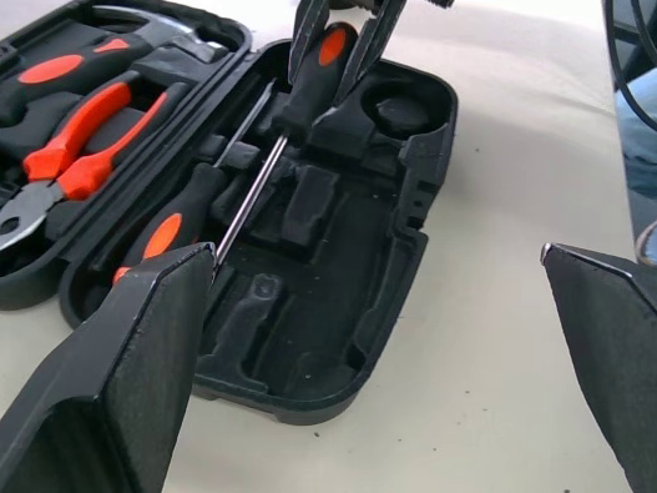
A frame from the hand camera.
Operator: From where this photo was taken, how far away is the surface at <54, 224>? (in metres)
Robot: 0.235m
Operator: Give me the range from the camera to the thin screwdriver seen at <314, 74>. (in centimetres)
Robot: 27.3cm
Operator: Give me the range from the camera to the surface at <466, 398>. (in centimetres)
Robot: 21.9cm
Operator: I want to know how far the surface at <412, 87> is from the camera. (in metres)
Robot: 0.328m
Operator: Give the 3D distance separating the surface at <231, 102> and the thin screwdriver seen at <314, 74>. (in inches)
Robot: 2.3in
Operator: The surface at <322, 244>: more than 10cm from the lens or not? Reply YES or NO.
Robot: YES
